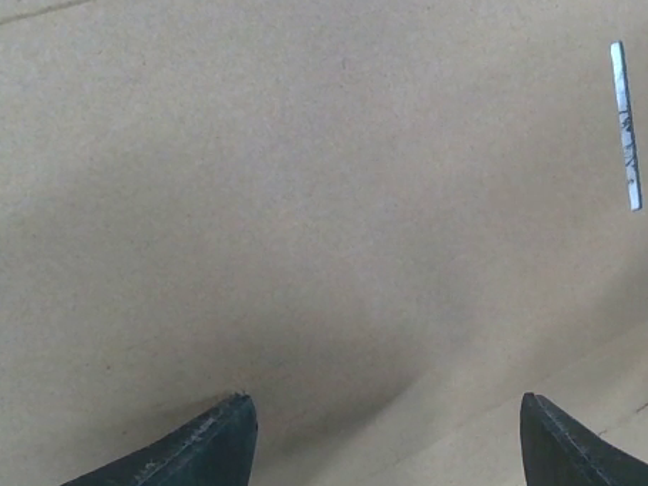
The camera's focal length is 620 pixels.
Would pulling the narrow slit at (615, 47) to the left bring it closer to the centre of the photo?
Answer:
yes
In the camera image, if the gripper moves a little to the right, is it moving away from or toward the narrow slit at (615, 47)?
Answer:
toward
